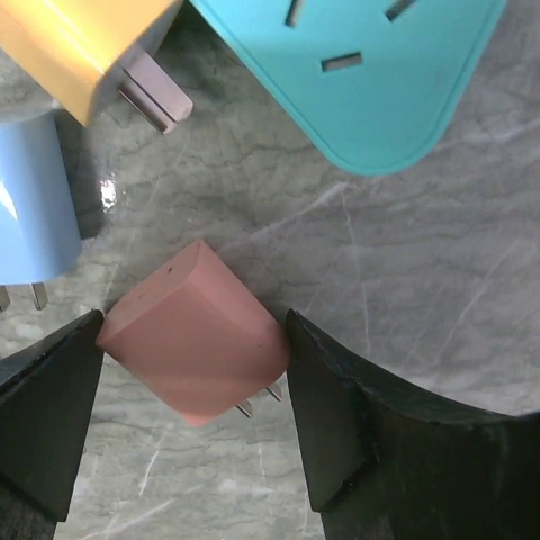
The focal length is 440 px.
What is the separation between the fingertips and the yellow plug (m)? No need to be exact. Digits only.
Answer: 0.09
